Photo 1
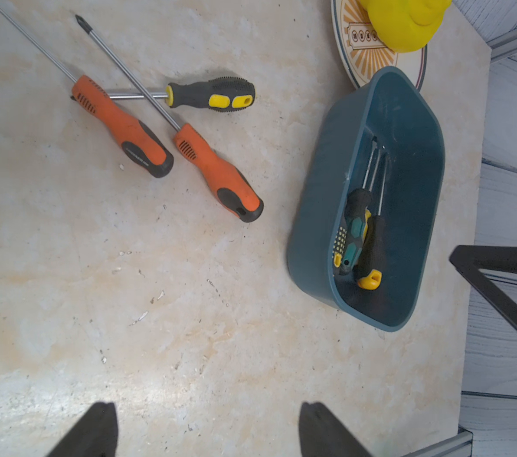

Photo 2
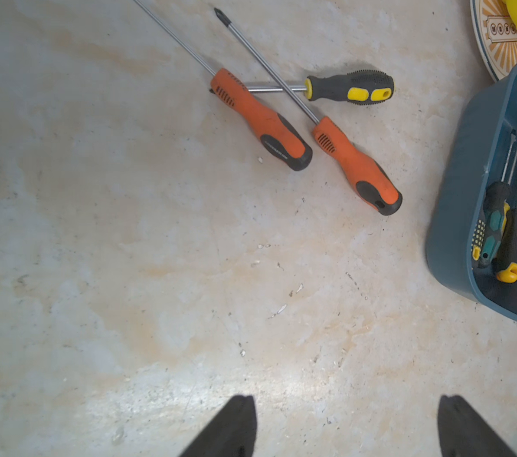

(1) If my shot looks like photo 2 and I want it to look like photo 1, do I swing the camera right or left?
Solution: right
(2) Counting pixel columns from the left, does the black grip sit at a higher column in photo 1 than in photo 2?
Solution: no
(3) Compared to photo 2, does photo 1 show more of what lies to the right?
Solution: yes
